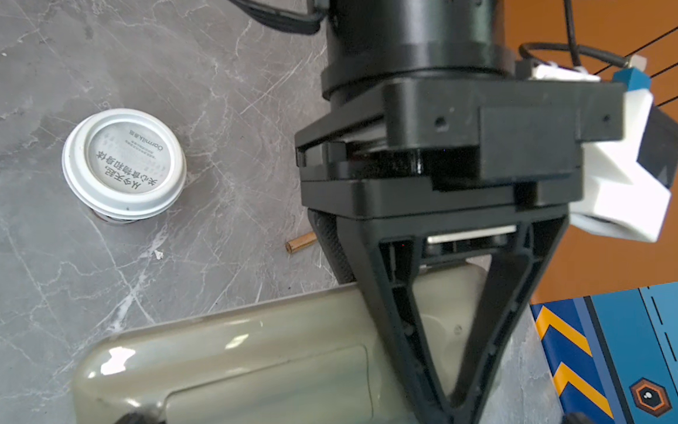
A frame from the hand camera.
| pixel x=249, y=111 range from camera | 422 mm |
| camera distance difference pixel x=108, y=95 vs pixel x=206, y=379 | 241 mm |
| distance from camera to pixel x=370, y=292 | 107 mm |
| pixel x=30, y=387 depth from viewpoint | 270 mm |
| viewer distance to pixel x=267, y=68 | 452 mm |
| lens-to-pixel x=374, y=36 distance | 107 mm |
